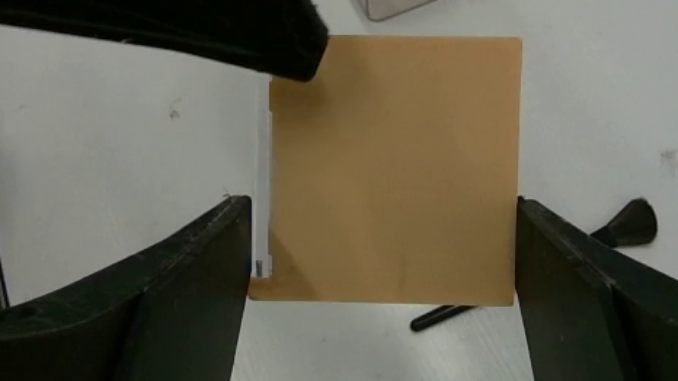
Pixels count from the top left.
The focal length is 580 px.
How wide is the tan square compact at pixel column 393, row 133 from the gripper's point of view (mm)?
I'd put it at 65 millimeters.
